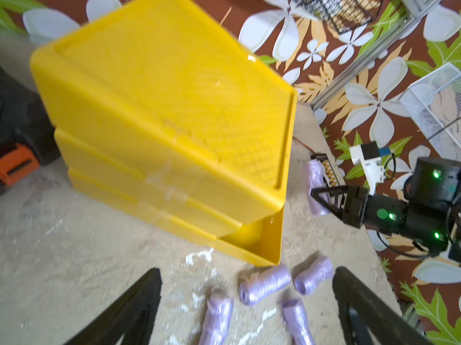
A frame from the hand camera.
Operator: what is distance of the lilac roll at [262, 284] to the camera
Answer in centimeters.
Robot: 33.9 cm.
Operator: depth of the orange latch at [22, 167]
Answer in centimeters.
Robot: 23.0 cm.
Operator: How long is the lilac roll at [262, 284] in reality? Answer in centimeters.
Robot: 10.4 cm.
